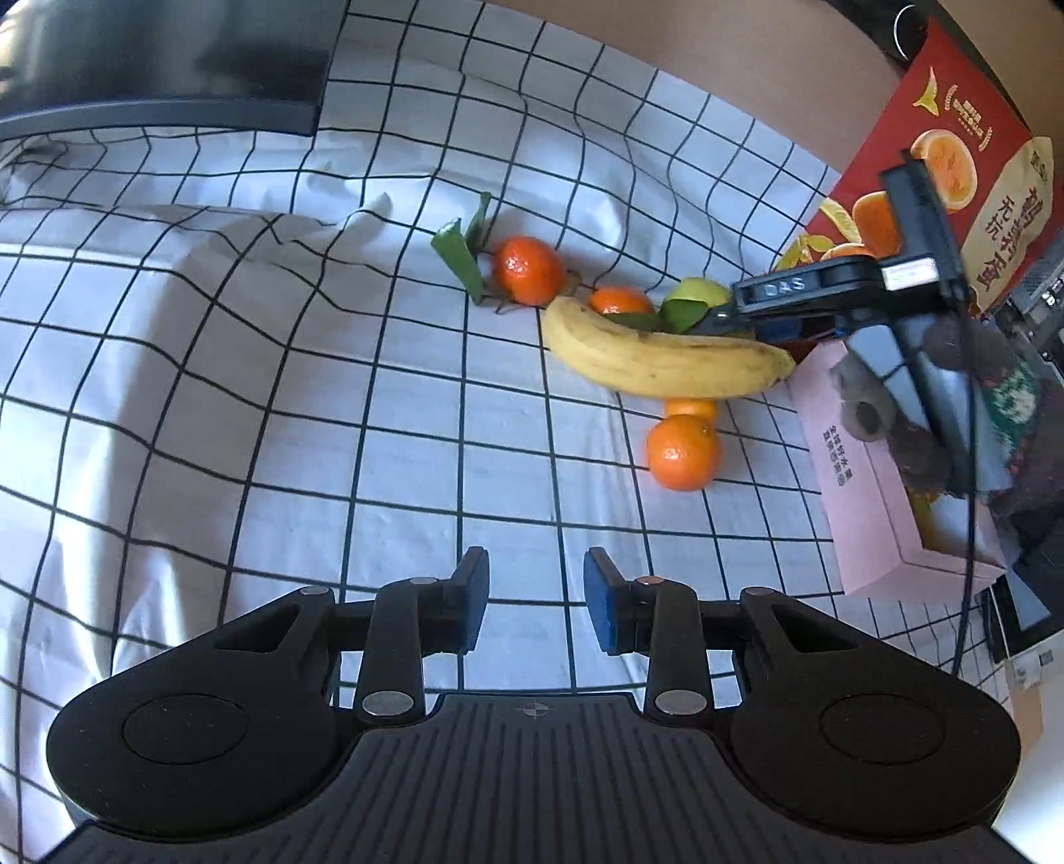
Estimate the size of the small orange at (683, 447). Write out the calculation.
Physical size ≈ 4.0 cm
Edges: (683, 414), (683, 490)
Apparent size = 490 - 414 = 76 px
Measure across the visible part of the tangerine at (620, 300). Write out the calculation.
Physical size ≈ 3.8 cm
Edges: (589, 300), (650, 300)
Apparent size = 650 - 589 = 61 px
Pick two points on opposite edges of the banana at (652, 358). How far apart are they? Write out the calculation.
Physical size ≈ 13.3 cm
Edges: (542, 332), (769, 386)
Apparent size = sqrt((769 - 542)^2 + (386 - 332)^2) = 233 px
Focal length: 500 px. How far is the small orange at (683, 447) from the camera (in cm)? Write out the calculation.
Depth = focal length * physical size / apparent size = 500 * 4.0 / 76 = 26.3 cm
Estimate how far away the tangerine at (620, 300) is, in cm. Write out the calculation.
Depth = focal length * physical size / apparent size = 500 * 3.8 / 61 = 31.1 cm
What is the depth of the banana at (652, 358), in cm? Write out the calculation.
Depth = focal length * physical size / apparent size = 500 * 13.3 / 233 = 28.5 cm
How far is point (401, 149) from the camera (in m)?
0.285
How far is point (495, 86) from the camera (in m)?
0.280
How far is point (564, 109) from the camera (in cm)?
31.9
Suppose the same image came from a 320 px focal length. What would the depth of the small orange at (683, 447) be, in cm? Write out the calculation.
Depth = focal length * physical size / apparent size = 320 * 4.0 / 76 = 16.8 cm
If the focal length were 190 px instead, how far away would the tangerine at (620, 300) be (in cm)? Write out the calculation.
Depth = focal length * physical size / apparent size = 190 * 3.8 / 61 = 11.8 cm
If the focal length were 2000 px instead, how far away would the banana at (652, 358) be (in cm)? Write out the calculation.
Depth = focal length * physical size / apparent size = 2000 * 13.3 / 233 = 114.2 cm
